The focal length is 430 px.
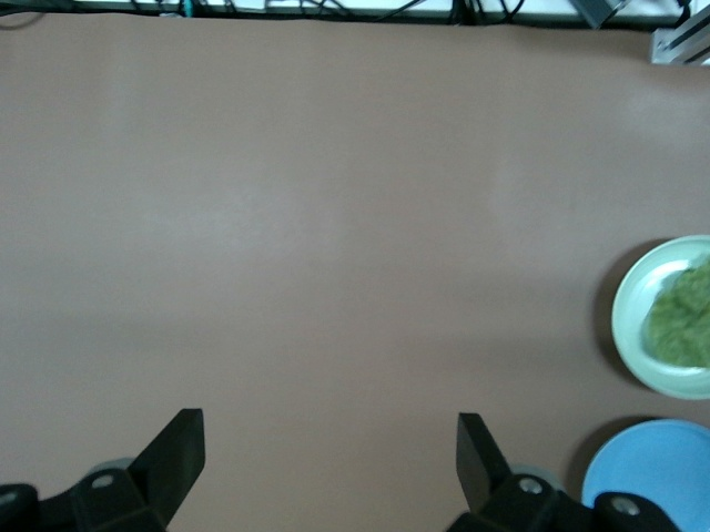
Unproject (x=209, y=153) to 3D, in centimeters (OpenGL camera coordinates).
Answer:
(-19.6, 15.4, -56.2)

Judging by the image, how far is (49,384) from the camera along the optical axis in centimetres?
58.7

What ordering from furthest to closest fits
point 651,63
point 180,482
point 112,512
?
point 651,63
point 180,482
point 112,512

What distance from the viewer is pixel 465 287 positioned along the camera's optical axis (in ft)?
1.815

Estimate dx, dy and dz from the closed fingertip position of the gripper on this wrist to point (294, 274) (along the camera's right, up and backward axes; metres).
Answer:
(-0.073, 0.058, -0.399)

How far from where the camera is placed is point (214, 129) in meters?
0.561

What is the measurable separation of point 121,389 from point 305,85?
47.6cm

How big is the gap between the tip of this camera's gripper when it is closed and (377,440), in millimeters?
435

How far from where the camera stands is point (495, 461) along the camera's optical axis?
0.383 feet

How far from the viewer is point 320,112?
1.816 ft

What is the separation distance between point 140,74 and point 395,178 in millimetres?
365

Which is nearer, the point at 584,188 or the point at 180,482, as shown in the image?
the point at 180,482

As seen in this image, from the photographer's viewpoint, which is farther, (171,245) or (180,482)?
(171,245)

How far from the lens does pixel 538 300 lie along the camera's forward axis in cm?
54.9

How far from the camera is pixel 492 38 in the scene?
1.770 feet

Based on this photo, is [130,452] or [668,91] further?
[130,452]

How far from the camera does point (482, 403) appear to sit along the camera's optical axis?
1.831ft

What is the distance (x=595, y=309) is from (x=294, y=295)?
1.271 ft

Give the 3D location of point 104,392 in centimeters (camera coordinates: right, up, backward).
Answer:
(-34.7, -16.7, -58.3)

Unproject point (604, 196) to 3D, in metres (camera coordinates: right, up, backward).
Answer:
(0.311, 0.094, -0.541)

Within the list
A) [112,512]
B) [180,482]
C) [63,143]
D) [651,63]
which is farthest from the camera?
[63,143]

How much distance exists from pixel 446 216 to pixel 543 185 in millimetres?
128

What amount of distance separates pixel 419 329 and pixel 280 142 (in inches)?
11.94

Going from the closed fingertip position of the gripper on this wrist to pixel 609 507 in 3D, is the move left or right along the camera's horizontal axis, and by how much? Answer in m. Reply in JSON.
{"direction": "right", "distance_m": 0.066}

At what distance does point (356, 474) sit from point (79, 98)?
0.624 m

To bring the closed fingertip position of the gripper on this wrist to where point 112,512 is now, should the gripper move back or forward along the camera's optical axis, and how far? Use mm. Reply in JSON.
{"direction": "back", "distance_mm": 66}

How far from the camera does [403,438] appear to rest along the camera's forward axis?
0.565m
